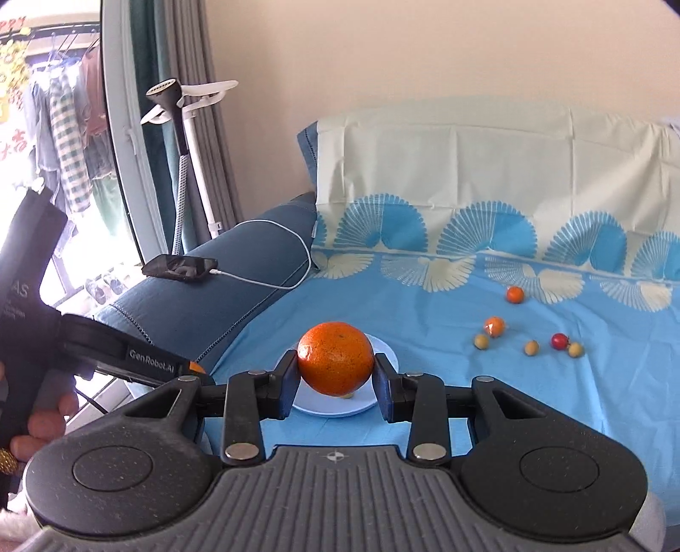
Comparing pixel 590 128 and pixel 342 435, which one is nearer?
pixel 342 435

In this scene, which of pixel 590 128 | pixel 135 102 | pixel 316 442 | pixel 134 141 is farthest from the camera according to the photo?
pixel 134 141

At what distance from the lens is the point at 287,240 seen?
2.608 feet

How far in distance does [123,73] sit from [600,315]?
5.578 ft

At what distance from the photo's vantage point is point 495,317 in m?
0.537

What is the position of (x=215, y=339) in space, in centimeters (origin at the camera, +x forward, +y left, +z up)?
(56.3, 22.8, -10.3)

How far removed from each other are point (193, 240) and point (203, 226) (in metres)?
0.093

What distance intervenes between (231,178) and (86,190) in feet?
2.636

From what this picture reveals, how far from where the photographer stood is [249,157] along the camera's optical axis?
1172mm

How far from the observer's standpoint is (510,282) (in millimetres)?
673

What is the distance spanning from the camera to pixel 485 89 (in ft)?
2.289

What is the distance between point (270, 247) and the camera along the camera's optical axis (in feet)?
2.447

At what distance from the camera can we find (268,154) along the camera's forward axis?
113.4 centimetres

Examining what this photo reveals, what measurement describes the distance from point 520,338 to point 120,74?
1547mm

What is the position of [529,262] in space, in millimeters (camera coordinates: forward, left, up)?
(685, -476, 57)

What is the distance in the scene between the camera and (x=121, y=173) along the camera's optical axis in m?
1.011

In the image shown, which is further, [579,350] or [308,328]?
[308,328]

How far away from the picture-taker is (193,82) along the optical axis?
3.100 feet

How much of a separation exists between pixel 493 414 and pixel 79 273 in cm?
259.3

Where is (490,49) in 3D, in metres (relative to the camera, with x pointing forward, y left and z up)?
(0.631, -0.428, 0.662)

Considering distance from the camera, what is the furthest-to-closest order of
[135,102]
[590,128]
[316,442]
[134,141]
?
[134,141]
[135,102]
[590,128]
[316,442]

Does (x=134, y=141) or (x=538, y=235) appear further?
(x=134, y=141)

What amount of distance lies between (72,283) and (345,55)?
7.549ft
